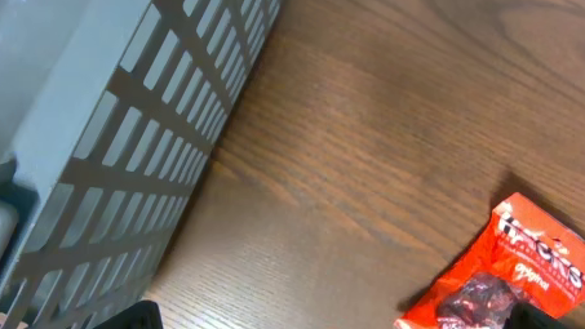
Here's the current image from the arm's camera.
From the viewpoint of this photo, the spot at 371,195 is 37.7 centimeters away.
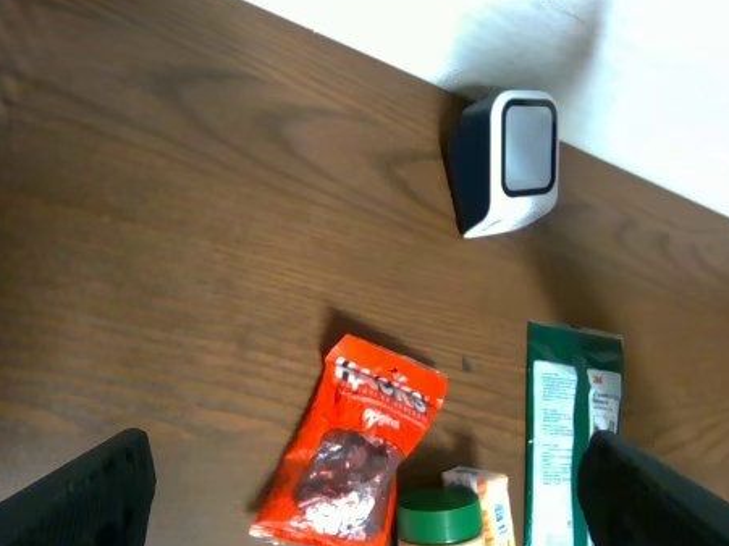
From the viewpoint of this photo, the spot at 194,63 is 41.0 centimeters away.
